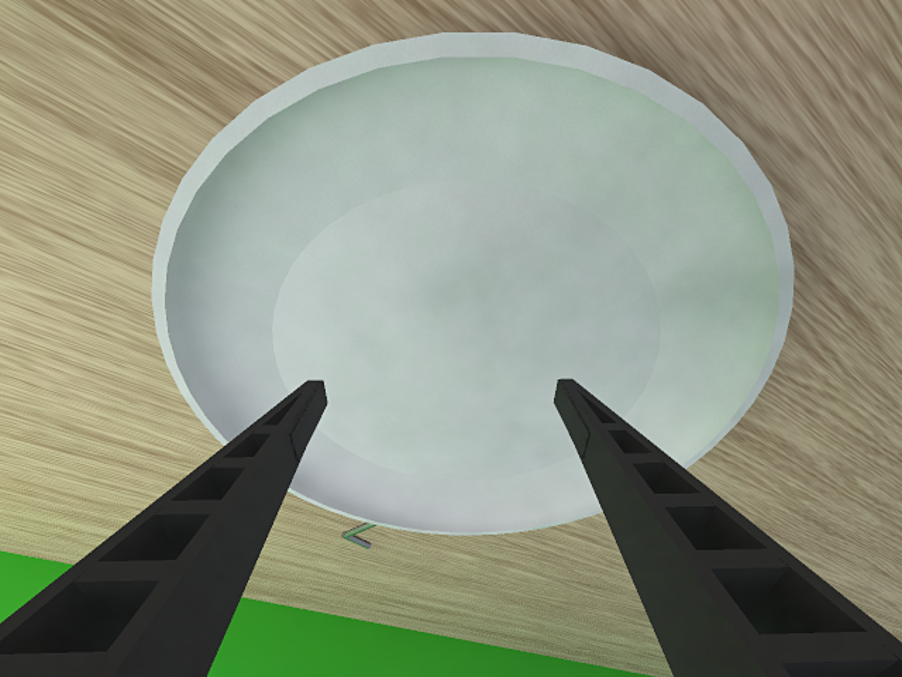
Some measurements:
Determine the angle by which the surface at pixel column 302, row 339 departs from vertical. 90°
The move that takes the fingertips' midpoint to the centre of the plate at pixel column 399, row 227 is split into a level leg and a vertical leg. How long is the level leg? 38 mm
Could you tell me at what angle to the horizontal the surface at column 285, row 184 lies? 26°
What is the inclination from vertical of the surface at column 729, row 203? 45°
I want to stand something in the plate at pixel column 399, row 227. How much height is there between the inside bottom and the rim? 21 mm
